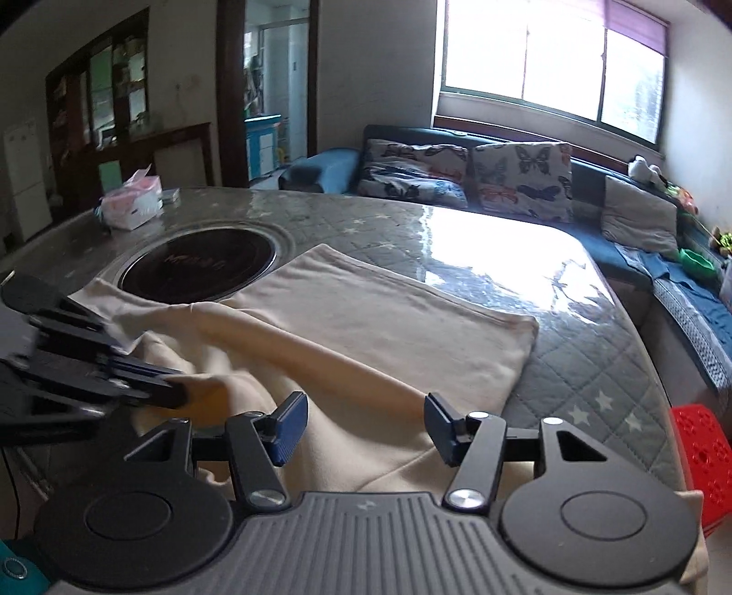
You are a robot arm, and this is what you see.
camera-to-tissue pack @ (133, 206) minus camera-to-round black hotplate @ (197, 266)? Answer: Approximately 0.10 m.
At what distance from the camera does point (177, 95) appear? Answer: Approximately 2.09 m.
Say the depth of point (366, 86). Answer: Approximately 1.86 m.
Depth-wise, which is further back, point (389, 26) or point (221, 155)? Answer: Point (221, 155).
